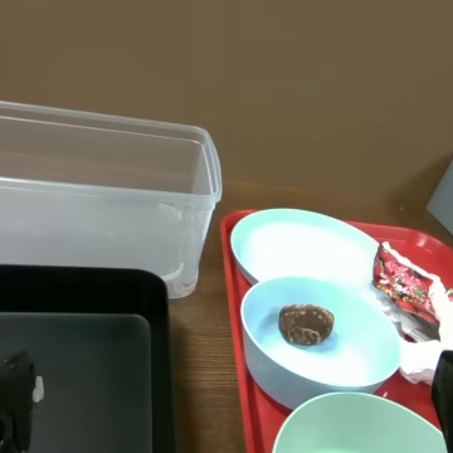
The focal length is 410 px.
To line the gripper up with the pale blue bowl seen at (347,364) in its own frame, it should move 8.8 centimetres to the right and 17.0 centimetres down.
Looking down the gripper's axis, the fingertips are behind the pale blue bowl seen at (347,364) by 17.4 centimetres.
